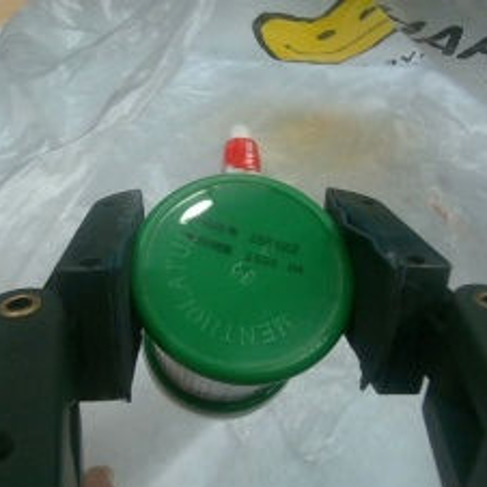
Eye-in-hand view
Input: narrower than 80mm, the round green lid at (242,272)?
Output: yes
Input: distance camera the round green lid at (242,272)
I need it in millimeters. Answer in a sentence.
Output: I'd estimate 74mm.
